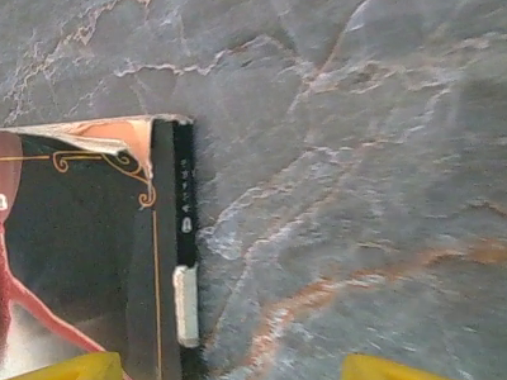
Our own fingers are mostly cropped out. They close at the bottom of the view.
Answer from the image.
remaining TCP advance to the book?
roughly 5.8 centimetres

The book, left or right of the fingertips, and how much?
7.0 centimetres left

